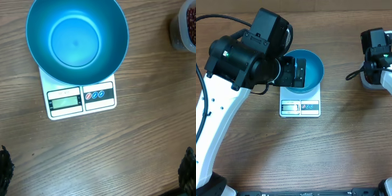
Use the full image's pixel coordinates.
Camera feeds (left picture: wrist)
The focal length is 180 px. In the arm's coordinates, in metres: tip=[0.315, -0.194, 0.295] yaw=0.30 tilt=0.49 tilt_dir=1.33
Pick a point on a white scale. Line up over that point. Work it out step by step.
White scale: at (82, 100)
Going straight down, the gripper lands at: (62, 108)
Gap right in the image ≈ 0.043 m
Gap up in the image ≈ 0.016 m
Image right, in the arm's axes = (cos(yaw), sin(yaw)) = (cos(0.30), sin(0.30)) = (0.955, 0.296)
Image up, in the arm's axes = (-sin(yaw), cos(yaw)) = (-0.296, 0.955)
Move = gap right × image right + gap up × image up = 0.043 × (0.955, 0.296) + 0.016 × (-0.296, 0.955) = (0.036, 0.028) m
Target = tip + move = (0.315, -0.194) + (0.036, 0.028) = (0.351, -0.166) m
Distance to move = √(0.036² + 0.028²) = 0.046 m
Lined up before moving (within 0.02 m)? 0.046 ≥ 0.02, so no
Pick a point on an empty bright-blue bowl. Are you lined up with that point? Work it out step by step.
Empty bright-blue bowl: at (77, 40)
Going straight down, the gripper lands at: (62, 108)
Gap right in the image ≈ 0.027 m
Gap up in the image ≈ 0.136 m
Image right, in the arm's axes = (cos(yaw), sin(yaw)) = (cos(0.30), sin(0.30)) = (0.955, 0.296)
Image up, in the arm's axes = (-sin(yaw), cos(yaw)) = (-0.296, 0.955)
Move = gap right × image right + gap up × image up = 0.027 × (0.955, 0.296) + 0.136 × (-0.296, 0.955) = (-0.014, 0.138) m
Target = tip + move = (0.315, -0.194) + (-0.014, 0.138) = (0.301, -0.056) m
Distance to move = √((-0.014)² + 0.138²) = 0.139 m
Lined up (within 0.02 m)? 0.139 ≥ 0.02, so no
